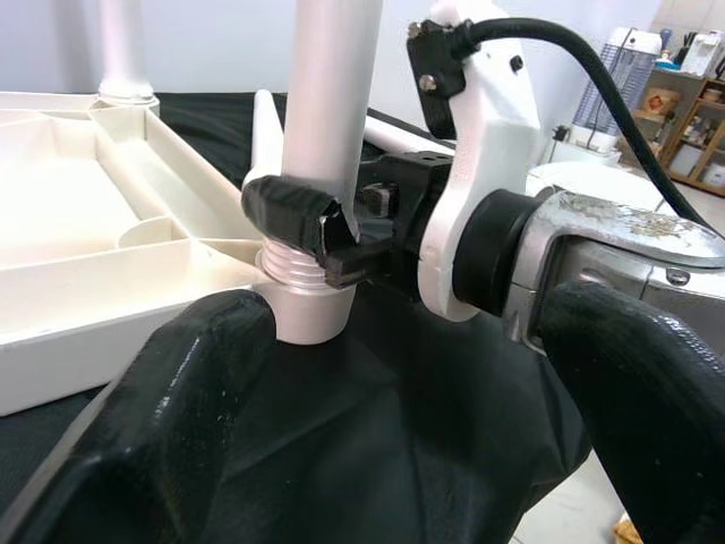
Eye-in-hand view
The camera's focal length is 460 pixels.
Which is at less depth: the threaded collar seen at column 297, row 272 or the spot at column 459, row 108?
the spot at column 459, row 108

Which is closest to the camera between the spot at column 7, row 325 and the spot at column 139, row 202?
the spot at column 7, row 325

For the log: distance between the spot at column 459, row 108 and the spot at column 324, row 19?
5.7cm

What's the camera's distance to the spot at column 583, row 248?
14.6cm

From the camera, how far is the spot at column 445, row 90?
15.7cm

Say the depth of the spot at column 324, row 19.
16.2cm

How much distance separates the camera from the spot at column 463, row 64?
15.2cm

